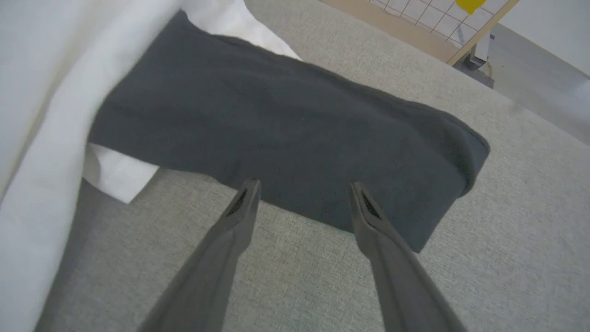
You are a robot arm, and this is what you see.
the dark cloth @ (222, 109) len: 25.1 cm.
